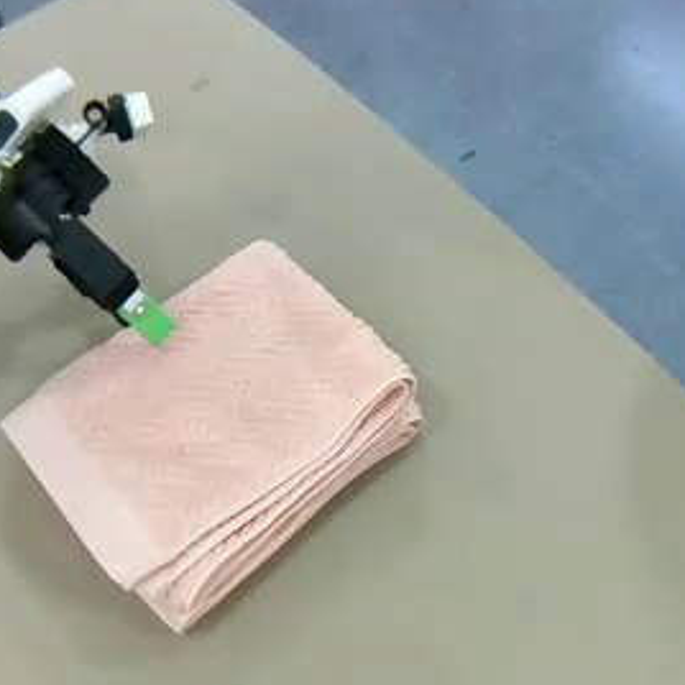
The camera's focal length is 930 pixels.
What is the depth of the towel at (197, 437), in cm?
65.5
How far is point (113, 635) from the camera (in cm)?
61.0
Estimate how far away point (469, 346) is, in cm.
72.1
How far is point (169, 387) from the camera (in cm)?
63.6
